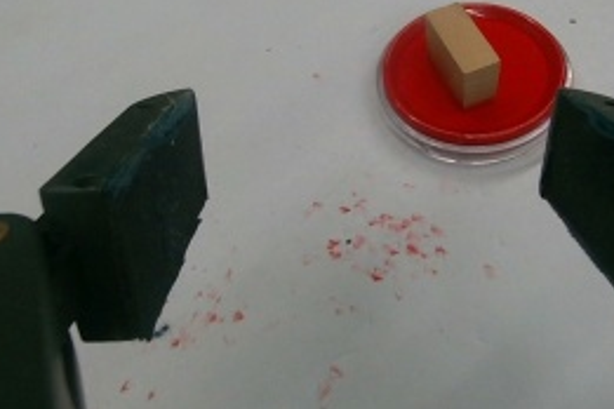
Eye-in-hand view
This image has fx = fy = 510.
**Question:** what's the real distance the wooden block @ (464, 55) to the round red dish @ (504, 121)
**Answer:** about 31 millimeters

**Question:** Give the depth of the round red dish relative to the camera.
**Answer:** about 199 millimeters

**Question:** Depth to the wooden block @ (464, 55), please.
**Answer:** about 189 millimeters

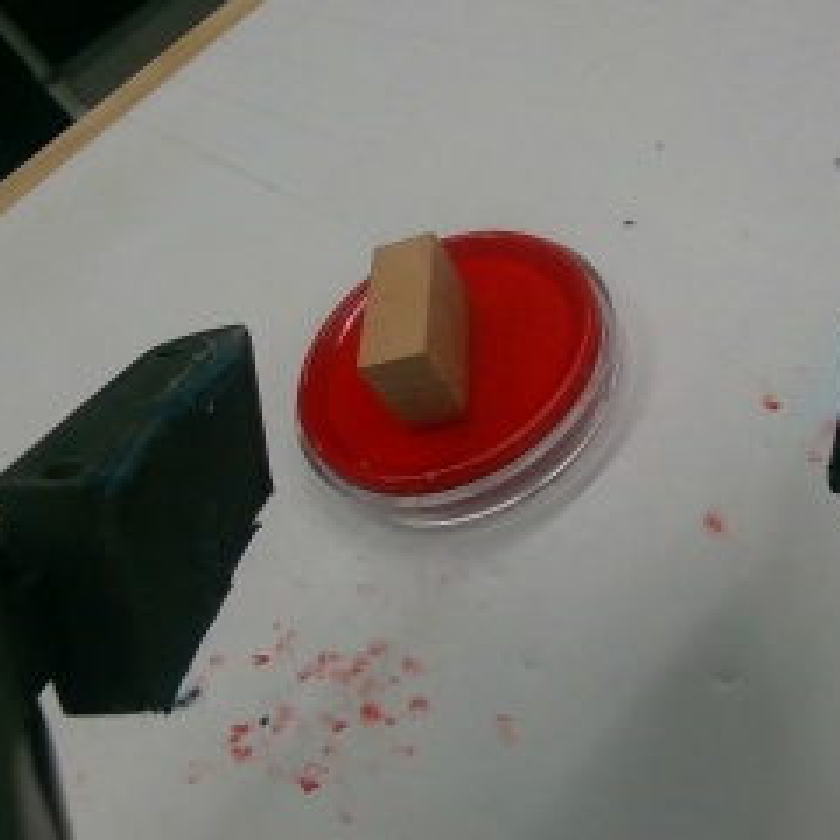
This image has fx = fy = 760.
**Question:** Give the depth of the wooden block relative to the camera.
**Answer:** about 150 millimeters

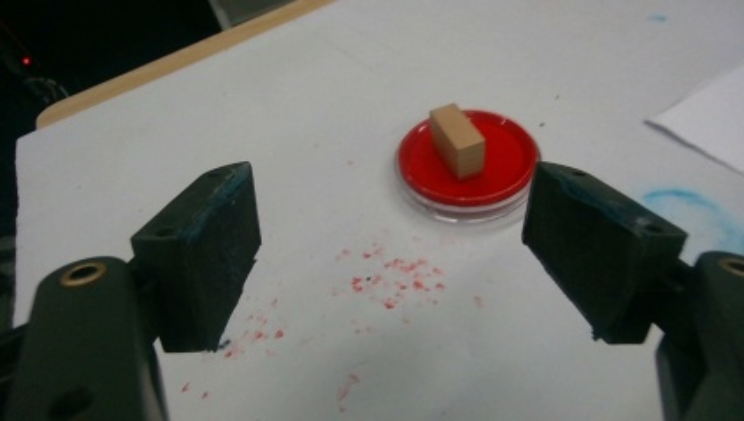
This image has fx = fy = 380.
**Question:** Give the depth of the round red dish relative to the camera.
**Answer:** about 194 millimeters

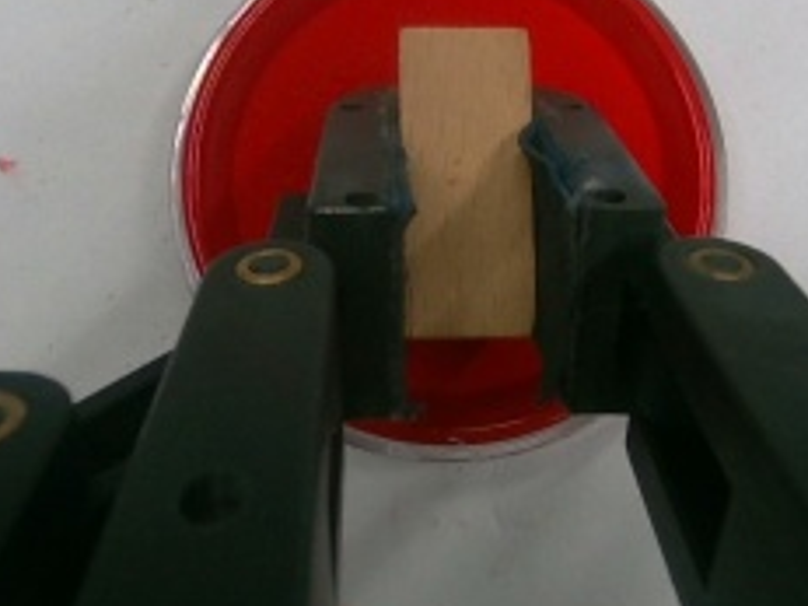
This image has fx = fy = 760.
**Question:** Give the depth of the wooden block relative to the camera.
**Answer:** about 82 millimeters

